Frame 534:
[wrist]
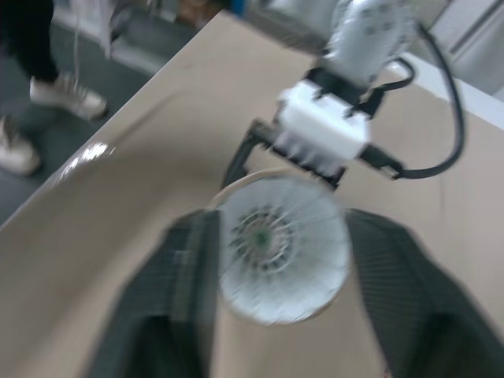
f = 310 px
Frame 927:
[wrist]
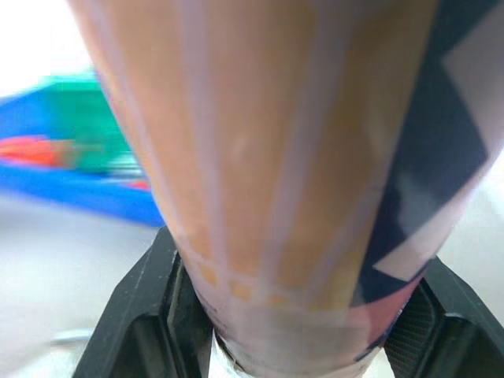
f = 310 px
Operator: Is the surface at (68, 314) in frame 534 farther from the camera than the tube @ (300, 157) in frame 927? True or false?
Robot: True
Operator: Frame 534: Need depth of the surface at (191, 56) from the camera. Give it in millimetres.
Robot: Approximately 384 millimetres
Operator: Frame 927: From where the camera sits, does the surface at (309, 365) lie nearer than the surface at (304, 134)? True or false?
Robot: False
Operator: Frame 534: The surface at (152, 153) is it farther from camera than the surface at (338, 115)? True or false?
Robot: True
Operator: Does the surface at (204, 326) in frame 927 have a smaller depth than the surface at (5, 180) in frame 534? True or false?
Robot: True
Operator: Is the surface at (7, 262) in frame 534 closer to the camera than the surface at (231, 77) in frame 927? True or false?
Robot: False
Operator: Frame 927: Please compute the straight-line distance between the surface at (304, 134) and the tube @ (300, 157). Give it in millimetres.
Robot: Approximately 3 millimetres
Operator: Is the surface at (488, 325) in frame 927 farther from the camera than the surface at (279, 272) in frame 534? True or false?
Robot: False
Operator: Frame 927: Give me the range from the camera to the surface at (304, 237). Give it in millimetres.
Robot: Approximately 51 millimetres
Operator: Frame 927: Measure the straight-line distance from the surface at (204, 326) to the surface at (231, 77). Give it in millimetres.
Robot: Approximately 55 millimetres
